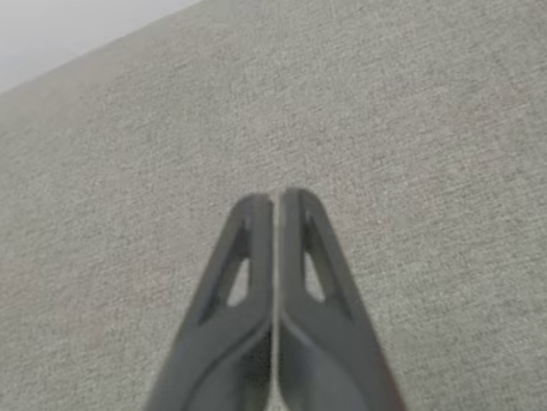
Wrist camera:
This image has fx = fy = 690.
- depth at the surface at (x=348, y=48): 0.310 metres.
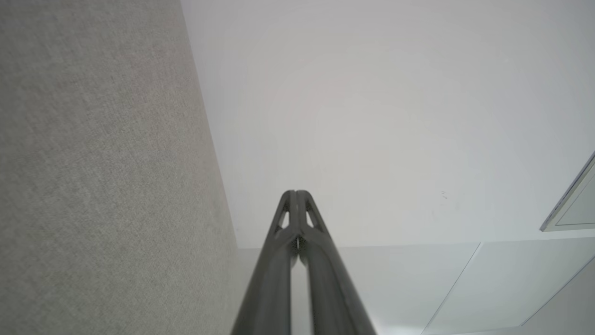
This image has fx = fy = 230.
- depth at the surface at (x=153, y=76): 0.236 metres.
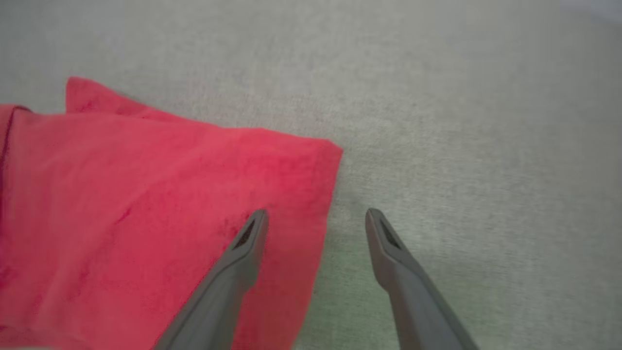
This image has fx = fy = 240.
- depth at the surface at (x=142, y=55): 0.205 metres.
